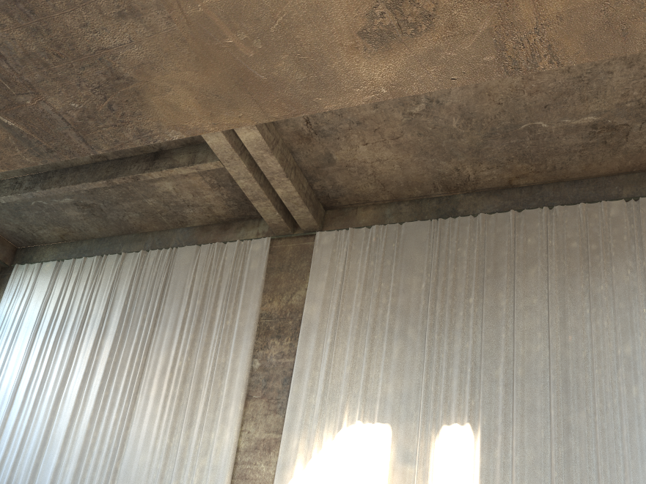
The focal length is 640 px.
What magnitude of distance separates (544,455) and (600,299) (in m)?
2.87

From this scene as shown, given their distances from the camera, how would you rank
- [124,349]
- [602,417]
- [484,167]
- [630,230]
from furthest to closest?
[124,349]
[484,167]
[630,230]
[602,417]

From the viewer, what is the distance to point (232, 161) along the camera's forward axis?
12.6m

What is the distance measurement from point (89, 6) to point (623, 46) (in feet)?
9.00

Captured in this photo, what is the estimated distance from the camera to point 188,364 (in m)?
13.3

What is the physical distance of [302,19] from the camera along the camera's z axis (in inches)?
138

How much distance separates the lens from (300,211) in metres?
13.6

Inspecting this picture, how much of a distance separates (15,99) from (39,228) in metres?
13.5

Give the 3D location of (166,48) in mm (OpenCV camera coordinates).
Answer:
(-878, -1068, 3771)

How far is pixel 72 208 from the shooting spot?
51.6ft

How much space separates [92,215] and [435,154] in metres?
8.51

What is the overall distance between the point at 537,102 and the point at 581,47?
814 cm

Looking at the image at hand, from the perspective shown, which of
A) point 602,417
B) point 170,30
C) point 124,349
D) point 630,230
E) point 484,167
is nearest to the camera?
point 170,30

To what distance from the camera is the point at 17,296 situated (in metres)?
16.4

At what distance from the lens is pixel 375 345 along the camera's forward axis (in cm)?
1196

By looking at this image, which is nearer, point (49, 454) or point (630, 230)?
point (630, 230)

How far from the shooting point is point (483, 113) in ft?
37.7

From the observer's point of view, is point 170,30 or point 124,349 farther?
point 124,349

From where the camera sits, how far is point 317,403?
11657 millimetres

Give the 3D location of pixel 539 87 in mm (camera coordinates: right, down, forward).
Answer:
(3468, -2445, 10865)

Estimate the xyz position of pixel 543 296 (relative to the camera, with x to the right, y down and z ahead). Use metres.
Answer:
(3.84, 0.96, 11.27)

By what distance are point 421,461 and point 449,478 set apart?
54 centimetres

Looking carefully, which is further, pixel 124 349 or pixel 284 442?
pixel 124 349
